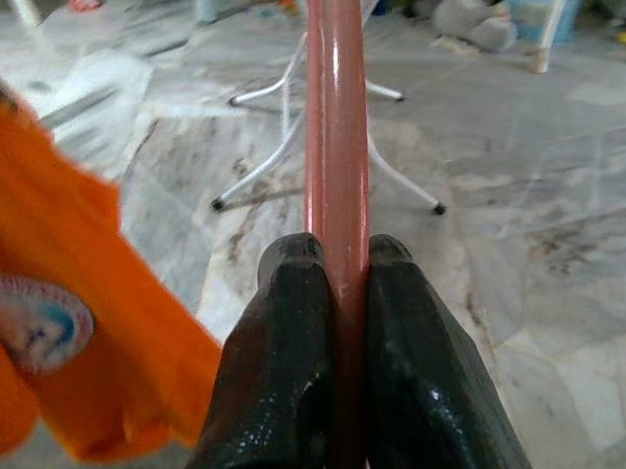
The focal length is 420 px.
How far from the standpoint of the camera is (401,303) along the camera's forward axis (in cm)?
6.8

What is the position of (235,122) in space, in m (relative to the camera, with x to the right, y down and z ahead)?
(-0.239, -0.346, 1.298)

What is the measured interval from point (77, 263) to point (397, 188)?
94.8 cm

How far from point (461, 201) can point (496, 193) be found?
105mm

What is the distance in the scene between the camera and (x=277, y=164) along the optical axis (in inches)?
46.31

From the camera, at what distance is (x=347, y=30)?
10.4cm

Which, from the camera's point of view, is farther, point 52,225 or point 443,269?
point 443,269

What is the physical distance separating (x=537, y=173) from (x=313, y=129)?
1.257 m

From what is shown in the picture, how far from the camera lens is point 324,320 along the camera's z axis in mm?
67

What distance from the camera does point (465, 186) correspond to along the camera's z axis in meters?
1.135

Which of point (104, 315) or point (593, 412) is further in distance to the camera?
point (593, 412)

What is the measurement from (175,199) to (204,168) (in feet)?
0.424

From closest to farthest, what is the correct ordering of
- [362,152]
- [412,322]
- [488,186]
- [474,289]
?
[412,322], [362,152], [474,289], [488,186]

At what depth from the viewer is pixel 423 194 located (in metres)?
1.037

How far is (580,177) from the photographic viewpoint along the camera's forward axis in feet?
3.842

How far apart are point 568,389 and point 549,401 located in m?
0.049

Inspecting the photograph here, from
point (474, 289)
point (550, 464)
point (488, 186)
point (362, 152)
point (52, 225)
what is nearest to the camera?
point (362, 152)

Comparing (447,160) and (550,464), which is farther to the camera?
(447,160)

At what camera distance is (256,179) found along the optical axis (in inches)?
41.42

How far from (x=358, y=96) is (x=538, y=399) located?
873 mm

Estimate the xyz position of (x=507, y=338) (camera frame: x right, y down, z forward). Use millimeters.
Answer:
(396, 211, 863)

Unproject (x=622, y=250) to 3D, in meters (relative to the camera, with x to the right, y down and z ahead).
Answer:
(0.735, 0.037, 1.011)

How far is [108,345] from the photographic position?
0.946 feet
